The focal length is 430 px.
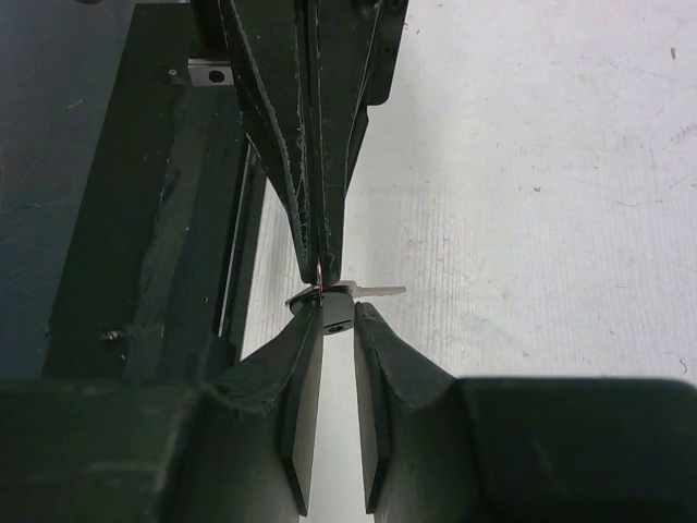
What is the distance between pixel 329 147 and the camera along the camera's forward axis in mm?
122

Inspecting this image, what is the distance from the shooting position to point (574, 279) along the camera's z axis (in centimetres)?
32.0

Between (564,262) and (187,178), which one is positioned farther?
(187,178)

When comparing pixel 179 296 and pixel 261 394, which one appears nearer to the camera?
pixel 261 394

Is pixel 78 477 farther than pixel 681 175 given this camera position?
No

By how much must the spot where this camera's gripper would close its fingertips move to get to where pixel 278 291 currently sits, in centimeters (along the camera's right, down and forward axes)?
(-5.0, 0.6, 18.4)

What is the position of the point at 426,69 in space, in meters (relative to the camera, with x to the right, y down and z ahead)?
(0.072, -0.172, 0.385)

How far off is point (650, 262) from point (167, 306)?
1.218 feet

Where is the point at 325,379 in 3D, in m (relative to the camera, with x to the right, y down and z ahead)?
(-0.015, 0.086, 0.310)

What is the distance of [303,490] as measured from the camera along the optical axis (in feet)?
0.287

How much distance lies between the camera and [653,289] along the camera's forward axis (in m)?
0.314

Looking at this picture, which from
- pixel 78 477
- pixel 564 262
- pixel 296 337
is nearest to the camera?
pixel 78 477

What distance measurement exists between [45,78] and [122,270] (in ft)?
0.733

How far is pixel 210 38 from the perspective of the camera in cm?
16.0

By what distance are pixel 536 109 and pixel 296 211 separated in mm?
318

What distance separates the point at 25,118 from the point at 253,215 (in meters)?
0.246

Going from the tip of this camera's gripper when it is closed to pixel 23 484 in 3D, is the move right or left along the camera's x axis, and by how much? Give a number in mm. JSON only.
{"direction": "left", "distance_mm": 19}

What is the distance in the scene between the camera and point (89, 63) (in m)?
0.410

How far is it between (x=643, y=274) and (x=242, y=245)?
1.013 feet

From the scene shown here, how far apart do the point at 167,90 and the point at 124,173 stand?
89 mm

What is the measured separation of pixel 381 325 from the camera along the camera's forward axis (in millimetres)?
121

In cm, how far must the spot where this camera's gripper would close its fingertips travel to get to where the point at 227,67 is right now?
10.2

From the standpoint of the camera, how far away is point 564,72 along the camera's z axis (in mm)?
374

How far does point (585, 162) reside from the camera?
13.68 inches

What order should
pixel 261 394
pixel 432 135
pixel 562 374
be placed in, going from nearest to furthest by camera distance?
pixel 261 394
pixel 562 374
pixel 432 135

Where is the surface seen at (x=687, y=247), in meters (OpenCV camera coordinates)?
(0.259, -0.009, 0.321)

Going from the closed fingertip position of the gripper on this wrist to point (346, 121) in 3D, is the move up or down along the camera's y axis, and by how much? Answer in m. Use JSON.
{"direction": "up", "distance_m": 0.058}
